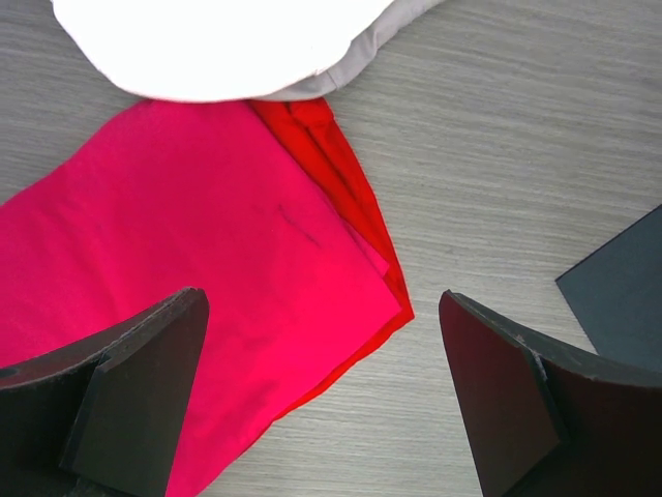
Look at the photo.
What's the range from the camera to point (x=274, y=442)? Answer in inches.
12.2 inches or so.
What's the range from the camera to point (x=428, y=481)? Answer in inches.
12.7 inches or so.
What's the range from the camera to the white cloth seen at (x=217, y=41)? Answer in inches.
9.9 inches or so.
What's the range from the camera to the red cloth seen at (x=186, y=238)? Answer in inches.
10.5 inches or so.
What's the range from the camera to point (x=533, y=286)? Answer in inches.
12.6 inches or so.
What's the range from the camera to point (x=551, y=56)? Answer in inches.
12.1 inches or so.
